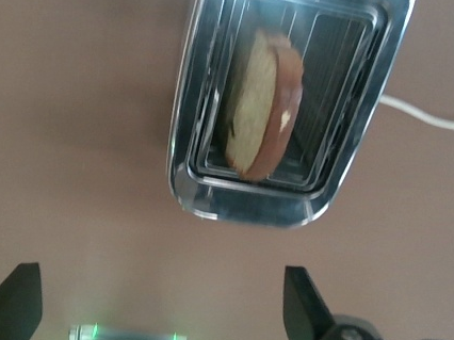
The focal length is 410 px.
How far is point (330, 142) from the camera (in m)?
0.34
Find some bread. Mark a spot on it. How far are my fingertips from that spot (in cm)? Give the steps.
Where the fingertips would meet: at (167, 275), depth: about 16.4 cm
Bread: at (266, 85), depth: about 27.4 cm
Ahead = object depth - fingertip depth = 27.4 - 16.4 = 11.0 cm
Right of the fingertips: about 5.9 cm
Down from the fingertips: about -8.6 cm
Total distance = sqrt(ahead^2 + right^2 + down^2) = sqrt(11.0^2 + 5.9^2 + (-8.6)^2) = 15.2 cm
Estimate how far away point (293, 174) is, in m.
0.35
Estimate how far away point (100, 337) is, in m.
0.69
